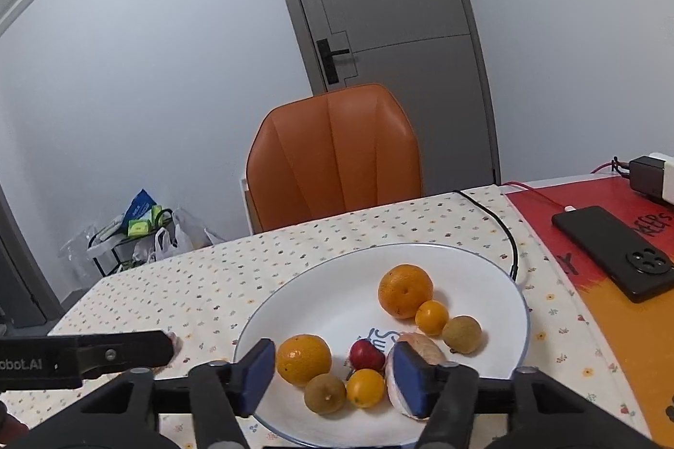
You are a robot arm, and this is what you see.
So in this shot, is the phone right or left of the red fruit at column 364, row 355?
right
For the brown fruit at column 323, row 392, the stationary target, which direction must the phone be moved horizontally in the image?
left
For a robot that picked up the phone, which way would it carry it to reach the white plate at column 331, row 301, left or right in the frame?
left
if the fingers only open to 2 inches, is the brown fruit at column 323, row 392 too wide for them? Yes or no?
No.
The white plate at column 331, row 301 is fixed. To meet it, should the brown fruit at column 323, row 392 go farther from the camera or closer to the camera? Reply with one of those two words.
farther
In the image, to move the phone to the brown fruit at column 323, row 392, is the direction down or up?
down
